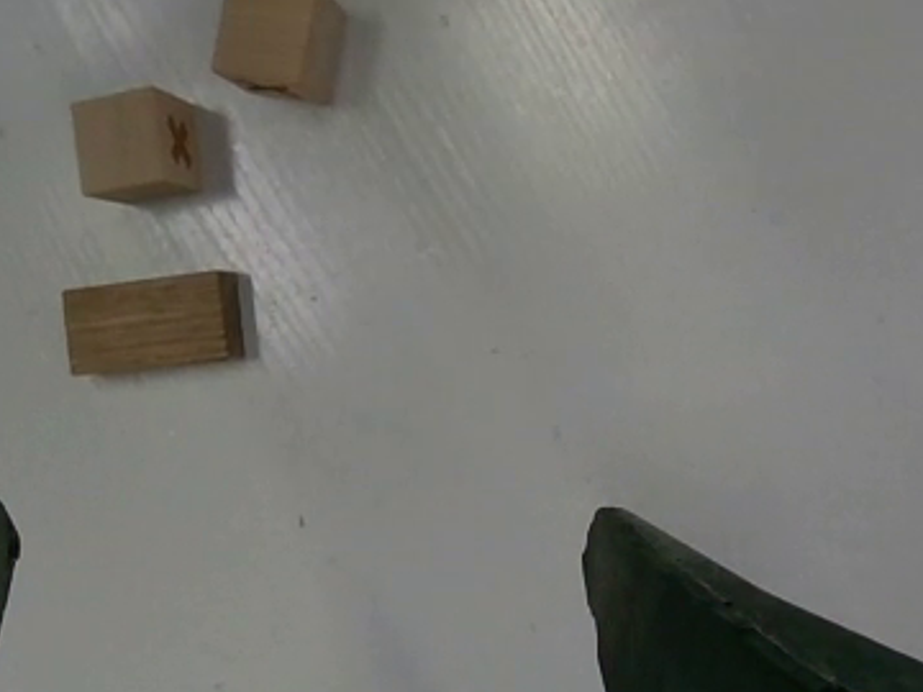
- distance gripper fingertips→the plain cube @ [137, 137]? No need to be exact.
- Roughly 8 in.
